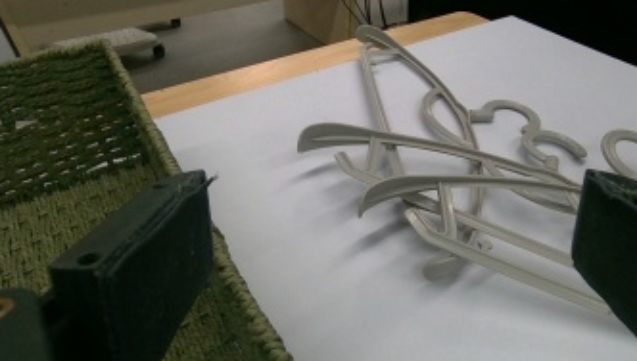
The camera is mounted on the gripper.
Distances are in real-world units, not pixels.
The estimated distance from the spot at x=20, y=95 to the spot at x=492, y=260 is 14.3 inches.
Of the spot at x=465, y=242 and the spot at x=250, y=25, the one with the larger depth is the spot at x=250, y=25.
Between the spot at x=20, y=95 and the spot at x=632, y=162, the nearer to the camera turns out to be the spot at x=20, y=95.
Between the spot at x=634, y=342 and the spot at x=465, y=242, the distance is 4.8 inches.
The spot at x=492, y=260 appears at a camera distance of 11.5 inches.
